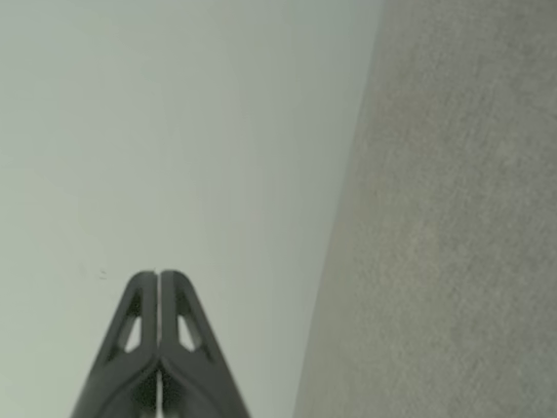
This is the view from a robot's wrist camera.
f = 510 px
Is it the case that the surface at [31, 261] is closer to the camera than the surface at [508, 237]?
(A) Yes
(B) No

(B)

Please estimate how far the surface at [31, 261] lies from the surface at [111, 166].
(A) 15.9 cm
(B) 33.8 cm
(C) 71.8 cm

(A)

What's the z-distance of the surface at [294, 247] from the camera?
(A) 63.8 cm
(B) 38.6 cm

(A)

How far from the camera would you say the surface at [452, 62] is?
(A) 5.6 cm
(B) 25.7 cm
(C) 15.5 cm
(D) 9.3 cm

(B)

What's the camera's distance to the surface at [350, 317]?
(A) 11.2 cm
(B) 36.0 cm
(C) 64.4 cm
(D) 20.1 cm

(B)

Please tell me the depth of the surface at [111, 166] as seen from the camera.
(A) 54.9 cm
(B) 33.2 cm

(A)

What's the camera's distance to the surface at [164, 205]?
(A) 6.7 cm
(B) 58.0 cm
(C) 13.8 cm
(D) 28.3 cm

(B)

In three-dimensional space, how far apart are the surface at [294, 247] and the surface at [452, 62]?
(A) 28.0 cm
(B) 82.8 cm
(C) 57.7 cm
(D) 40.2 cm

(D)

